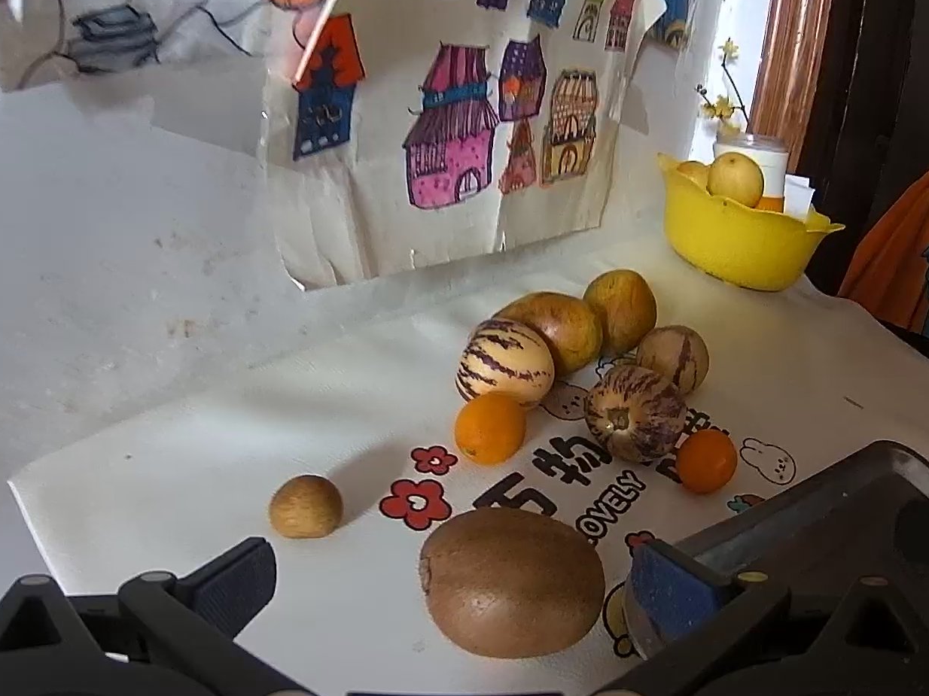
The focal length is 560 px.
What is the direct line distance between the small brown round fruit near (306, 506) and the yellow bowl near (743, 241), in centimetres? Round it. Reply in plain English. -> Straight-line distance, the small brown round fruit near (306, 506) to the yellow bowl near (743, 241): 48 centimetres.
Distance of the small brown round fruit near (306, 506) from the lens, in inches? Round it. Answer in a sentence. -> In this image, the depth of the small brown round fruit near (306, 506) is roughly 8 inches.
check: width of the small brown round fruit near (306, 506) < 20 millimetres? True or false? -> false
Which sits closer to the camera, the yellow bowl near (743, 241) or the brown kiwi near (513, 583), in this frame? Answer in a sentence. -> Between the brown kiwi near (513, 583) and the yellow bowl near (743, 241), the nearer to the camera turns out to be the brown kiwi.
